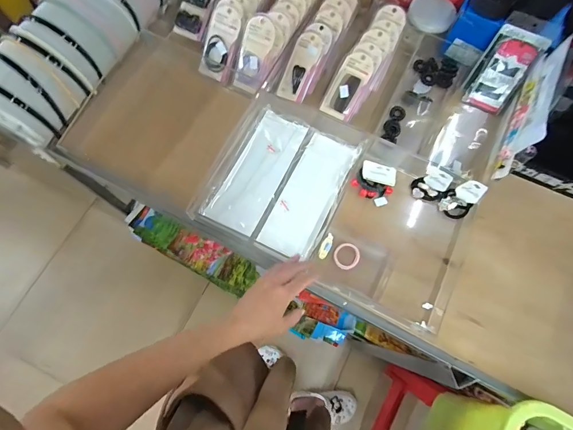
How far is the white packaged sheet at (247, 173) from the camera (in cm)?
65.8
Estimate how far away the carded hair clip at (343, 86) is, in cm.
69.3
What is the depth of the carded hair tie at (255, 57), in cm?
67.9
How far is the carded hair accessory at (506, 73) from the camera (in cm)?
68.4
